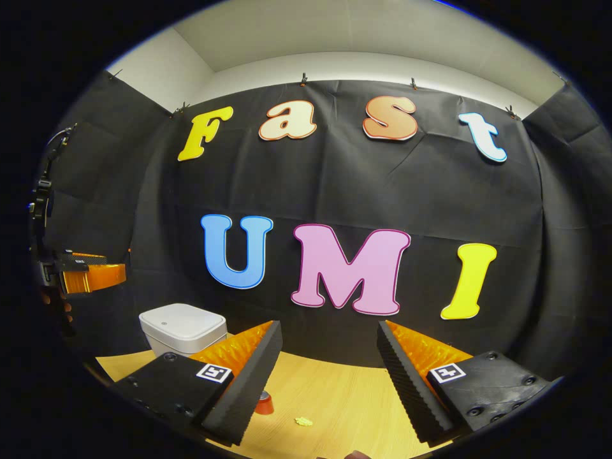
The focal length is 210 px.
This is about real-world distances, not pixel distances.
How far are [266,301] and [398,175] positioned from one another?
68.1cm

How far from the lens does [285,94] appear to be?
2.319 feet

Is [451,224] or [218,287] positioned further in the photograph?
[218,287]

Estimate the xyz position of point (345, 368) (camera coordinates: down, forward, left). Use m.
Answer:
(0.577, 0.577, -0.127)

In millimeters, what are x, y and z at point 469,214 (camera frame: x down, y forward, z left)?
(-59, 493, -513)

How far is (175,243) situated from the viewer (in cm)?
86.3

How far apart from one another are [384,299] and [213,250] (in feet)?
2.173

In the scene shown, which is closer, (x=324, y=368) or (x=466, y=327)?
(x=466, y=327)

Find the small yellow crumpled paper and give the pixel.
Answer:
[303,421]

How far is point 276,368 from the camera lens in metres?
0.613

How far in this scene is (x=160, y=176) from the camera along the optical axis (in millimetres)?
871

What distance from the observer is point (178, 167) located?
88.2cm

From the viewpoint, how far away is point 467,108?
0.490 meters

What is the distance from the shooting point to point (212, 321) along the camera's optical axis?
1.451 feet

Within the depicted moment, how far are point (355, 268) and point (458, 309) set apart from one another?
15.94 inches

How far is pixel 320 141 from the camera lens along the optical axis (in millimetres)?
661

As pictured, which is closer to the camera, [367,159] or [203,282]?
[367,159]

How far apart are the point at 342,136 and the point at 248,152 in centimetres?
35.6
